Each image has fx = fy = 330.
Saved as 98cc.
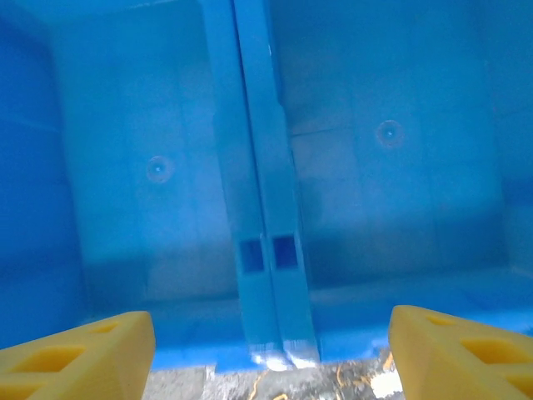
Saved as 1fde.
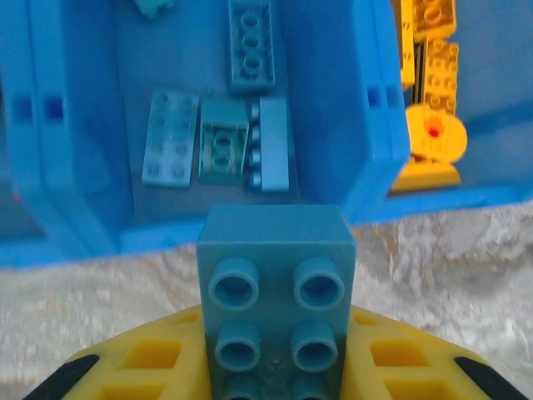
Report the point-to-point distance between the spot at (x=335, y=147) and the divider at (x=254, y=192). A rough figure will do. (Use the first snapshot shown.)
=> 12 cm
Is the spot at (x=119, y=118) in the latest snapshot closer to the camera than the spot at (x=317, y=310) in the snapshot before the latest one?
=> No
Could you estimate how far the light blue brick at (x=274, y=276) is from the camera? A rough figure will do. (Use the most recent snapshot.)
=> 7 cm
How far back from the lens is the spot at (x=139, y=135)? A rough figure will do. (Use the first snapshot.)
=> 22 cm
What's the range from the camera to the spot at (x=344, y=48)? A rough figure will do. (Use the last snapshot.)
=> 17 cm
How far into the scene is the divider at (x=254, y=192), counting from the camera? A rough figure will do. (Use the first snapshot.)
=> 10 cm
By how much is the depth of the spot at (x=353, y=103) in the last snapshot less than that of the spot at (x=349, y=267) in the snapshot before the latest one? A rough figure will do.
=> 5 cm
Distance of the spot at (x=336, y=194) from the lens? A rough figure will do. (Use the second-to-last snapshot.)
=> 21 cm
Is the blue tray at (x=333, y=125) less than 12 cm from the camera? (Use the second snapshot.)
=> No
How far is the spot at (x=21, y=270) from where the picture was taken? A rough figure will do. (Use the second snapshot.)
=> 22 cm
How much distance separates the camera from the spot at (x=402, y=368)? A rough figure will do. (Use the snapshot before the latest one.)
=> 9 cm
